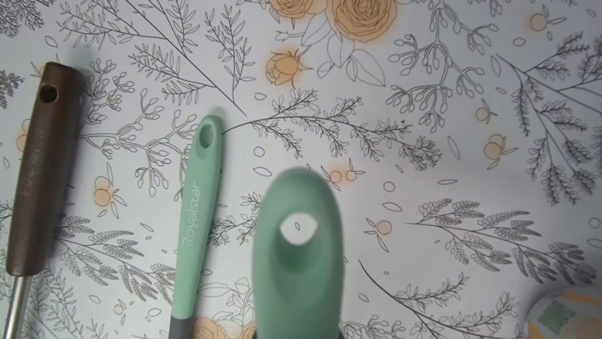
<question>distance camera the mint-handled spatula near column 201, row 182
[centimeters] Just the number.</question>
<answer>17.0</answer>
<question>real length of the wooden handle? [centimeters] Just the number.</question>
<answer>11.7</answer>
